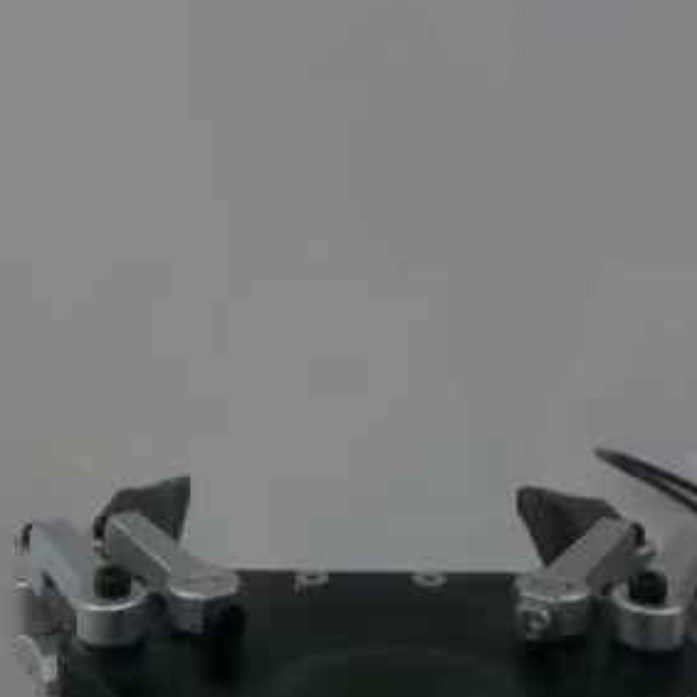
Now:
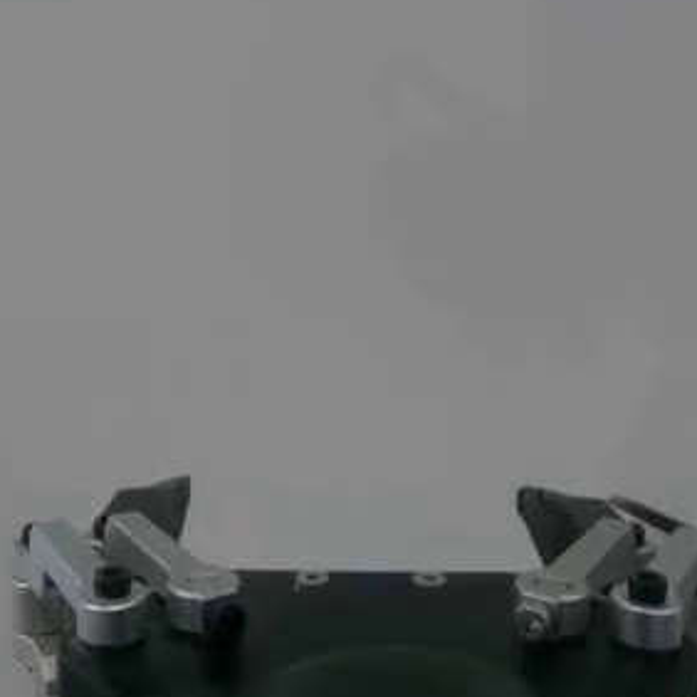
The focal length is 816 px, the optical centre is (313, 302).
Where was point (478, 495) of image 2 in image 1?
[467, 453]
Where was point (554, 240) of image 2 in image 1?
[541, 196]
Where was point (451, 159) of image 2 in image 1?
[436, 115]
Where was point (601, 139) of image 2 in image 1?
[587, 93]
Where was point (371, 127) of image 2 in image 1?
[356, 83]
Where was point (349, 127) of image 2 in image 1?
[334, 83]
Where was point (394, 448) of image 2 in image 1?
[383, 407]
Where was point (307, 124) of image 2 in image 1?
[291, 81]
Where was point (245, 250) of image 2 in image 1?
[230, 210]
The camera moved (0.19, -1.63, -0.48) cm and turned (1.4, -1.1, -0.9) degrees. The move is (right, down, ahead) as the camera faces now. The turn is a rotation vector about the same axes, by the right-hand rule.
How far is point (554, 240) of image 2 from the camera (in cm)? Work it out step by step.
Same point in image 1: (541, 196)
Lens distortion: small
Corrected for the turn = (541, 196) rotated by (-1.4, 1.1, 0.9) degrees = (559, 219)
Disparity in y = 219 - 240 = -21 px
Pixels from centre = 219 - 302 = -83 px
Depth = (focal length * move down - pixels from centre * move ahead) / disparity = (816 * (-1.63) - (-83) * (-0.48)) / (-21) = (-1330.08 - 39.84) / (-21) = -1369.92 / (-21) = 65.2 cm
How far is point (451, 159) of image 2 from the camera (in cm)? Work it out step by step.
Same point in image 1: (436, 115)
Lens distortion: small
Corrected for the turn = (436, 115) rotated by (-1.4, 1.1, 0.9) degrees = (454, 137)
Disparity in y = 137 - 159 = -22 px
Pixels from centre = 137 - 302 = -165 px
Depth = (focal length * move down - pixels from centre * move ahead) / disparity = (816 * (-1.63) - (-165) * (-0.48)) / (-22) = (-1330.08 - 79.2) / (-22) = -1409.28 / (-22) = 64.1 cm
